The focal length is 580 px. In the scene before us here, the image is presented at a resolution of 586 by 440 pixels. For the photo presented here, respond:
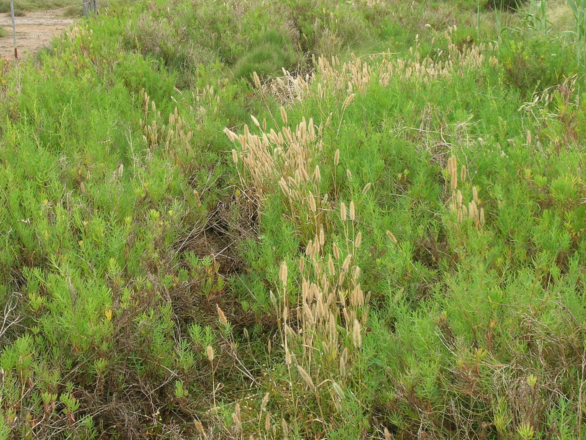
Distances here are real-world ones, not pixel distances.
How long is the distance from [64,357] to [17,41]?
10.8 m

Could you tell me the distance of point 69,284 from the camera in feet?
6.98

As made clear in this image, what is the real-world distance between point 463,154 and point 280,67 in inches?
144

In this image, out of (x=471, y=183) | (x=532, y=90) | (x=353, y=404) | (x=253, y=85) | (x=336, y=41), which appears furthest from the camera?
(x=336, y=41)

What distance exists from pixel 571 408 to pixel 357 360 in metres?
0.67

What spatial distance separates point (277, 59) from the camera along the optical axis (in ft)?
21.0

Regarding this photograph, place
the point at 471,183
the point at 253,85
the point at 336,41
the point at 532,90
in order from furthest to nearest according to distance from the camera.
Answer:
1. the point at 336,41
2. the point at 253,85
3. the point at 532,90
4. the point at 471,183

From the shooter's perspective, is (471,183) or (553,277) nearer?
(553,277)

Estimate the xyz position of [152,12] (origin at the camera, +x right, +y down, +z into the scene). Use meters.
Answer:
(-1.78, -2.64, 7.32)

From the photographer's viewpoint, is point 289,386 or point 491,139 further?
point 491,139

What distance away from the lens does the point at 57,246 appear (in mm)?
2445

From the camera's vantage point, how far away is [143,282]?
92.9 inches

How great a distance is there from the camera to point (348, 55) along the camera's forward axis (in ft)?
21.5

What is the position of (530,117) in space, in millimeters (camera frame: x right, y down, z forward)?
(1510, -650, 3623)

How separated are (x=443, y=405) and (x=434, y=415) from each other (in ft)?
0.32

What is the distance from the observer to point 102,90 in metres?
4.55

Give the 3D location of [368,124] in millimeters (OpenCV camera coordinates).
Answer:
(485, -610, 3671)

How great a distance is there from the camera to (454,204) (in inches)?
94.3

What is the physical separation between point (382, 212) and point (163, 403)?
1.37 meters

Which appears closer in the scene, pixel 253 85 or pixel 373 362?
pixel 373 362

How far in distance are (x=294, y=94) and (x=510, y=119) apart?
2065 mm

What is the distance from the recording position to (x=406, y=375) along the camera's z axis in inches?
69.6

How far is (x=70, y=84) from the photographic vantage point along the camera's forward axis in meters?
4.22
